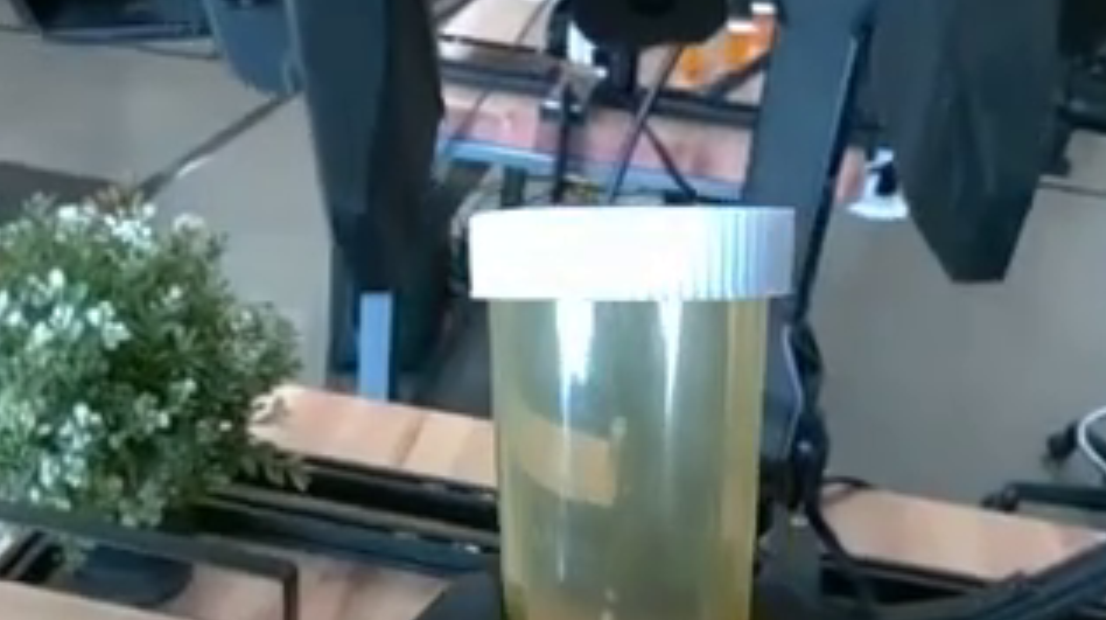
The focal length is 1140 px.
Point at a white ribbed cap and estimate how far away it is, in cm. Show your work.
Position in the image: (547, 253)
Edge pixels: (470, 253), (789, 253)
Span in pixels = 789 - 470 = 319 px
Real span ~ 2.8 cm
Depth = focal length * real span / span in pixels = 1140 * 2.8 / 319 = 10.0 cm
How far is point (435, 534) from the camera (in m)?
0.674
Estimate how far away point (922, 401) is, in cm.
260.8
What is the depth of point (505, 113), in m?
1.572
